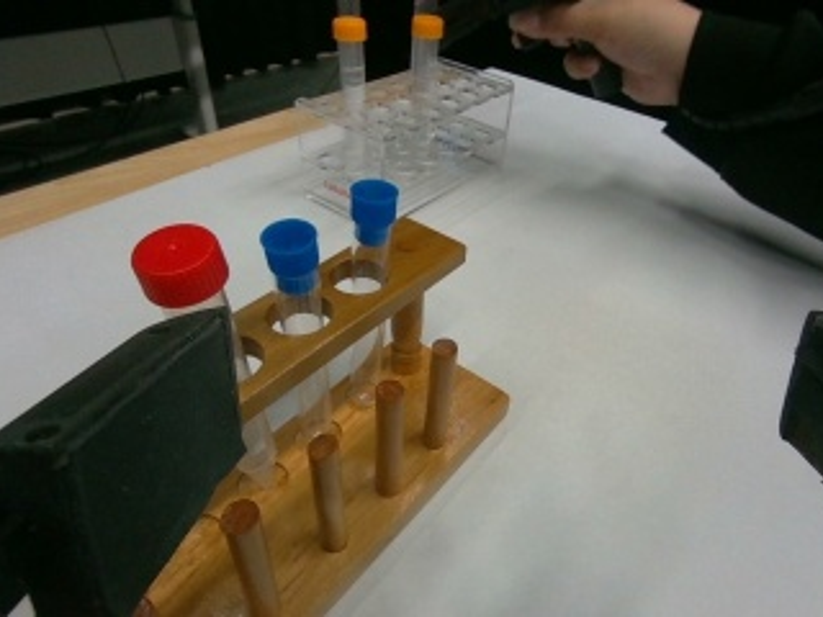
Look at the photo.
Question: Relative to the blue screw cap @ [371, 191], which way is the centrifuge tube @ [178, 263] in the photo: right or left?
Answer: left

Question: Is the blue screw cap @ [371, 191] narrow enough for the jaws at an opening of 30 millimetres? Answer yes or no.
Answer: yes

